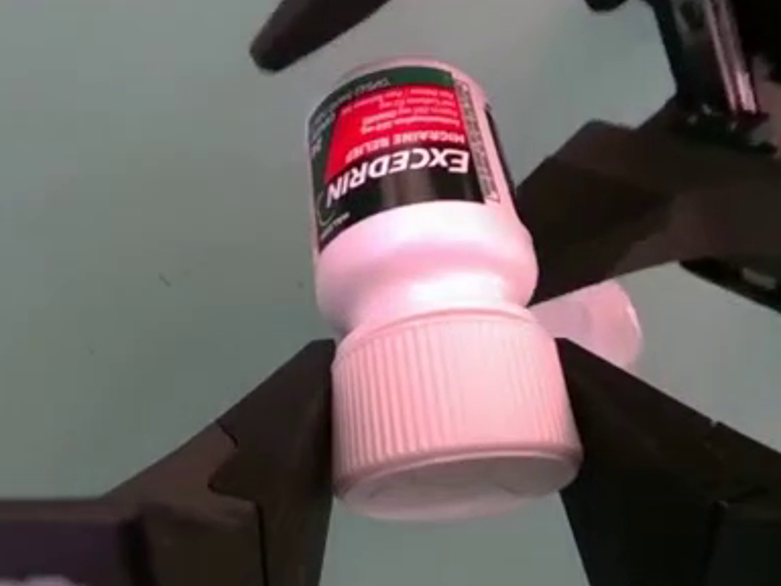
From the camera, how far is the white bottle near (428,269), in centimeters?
Approximately 9.5 centimeters
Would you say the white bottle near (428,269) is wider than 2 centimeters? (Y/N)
Y
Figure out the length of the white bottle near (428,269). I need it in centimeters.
Approximately 7.4 centimeters
